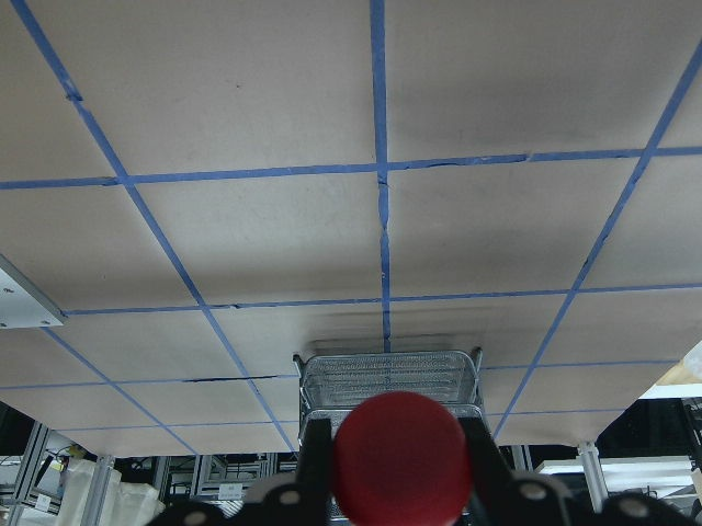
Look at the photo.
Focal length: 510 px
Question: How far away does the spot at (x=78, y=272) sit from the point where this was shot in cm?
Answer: About 59.7 cm.

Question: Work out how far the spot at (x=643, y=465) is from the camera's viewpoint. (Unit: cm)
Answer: About 145.0 cm.

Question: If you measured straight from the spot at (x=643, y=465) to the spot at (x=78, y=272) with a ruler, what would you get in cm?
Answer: About 154.4 cm.

